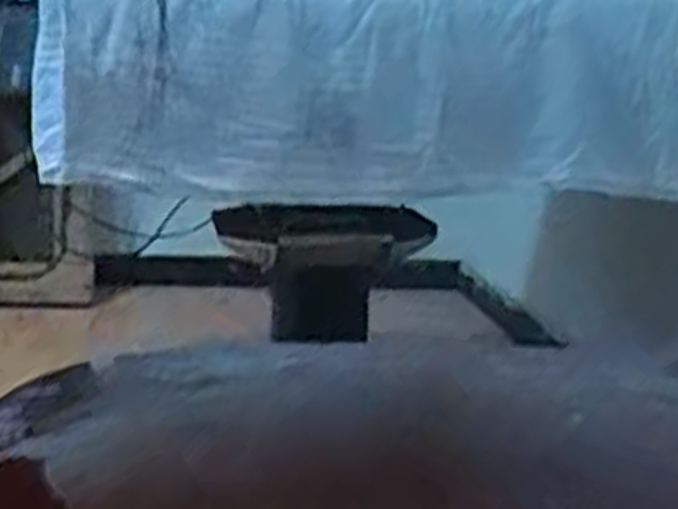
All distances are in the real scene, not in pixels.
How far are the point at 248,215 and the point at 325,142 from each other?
0.440 m

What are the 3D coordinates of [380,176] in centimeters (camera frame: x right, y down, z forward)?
(4.8, -9.1, 126.5)

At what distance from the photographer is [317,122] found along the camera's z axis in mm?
1245

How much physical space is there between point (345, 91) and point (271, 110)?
0.091 metres

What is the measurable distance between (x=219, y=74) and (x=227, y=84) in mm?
14

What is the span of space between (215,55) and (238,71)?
0.031 m

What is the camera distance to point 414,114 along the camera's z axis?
1.235 m

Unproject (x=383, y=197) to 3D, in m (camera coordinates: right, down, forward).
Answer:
(0.052, -0.066, 1.268)

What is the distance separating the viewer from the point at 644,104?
118.5cm

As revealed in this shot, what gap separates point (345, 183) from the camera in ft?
4.175

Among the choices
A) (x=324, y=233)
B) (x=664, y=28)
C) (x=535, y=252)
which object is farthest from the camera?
(x=535, y=252)

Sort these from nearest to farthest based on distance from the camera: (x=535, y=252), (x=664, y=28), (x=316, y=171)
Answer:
(x=664, y=28)
(x=316, y=171)
(x=535, y=252)

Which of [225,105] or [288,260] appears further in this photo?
[288,260]

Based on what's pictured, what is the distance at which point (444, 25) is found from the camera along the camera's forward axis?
1.214 metres

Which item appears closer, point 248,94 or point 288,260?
point 248,94

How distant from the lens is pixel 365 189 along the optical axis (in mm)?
1271

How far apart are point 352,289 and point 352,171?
13.05 inches

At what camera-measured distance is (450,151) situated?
1229mm

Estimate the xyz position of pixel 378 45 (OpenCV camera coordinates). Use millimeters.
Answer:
(45, -238, 1237)

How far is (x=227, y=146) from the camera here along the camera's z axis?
1.226 metres

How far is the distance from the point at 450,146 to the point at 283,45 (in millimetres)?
223

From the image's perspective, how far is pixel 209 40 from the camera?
1189 millimetres

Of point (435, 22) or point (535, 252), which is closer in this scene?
point (435, 22)
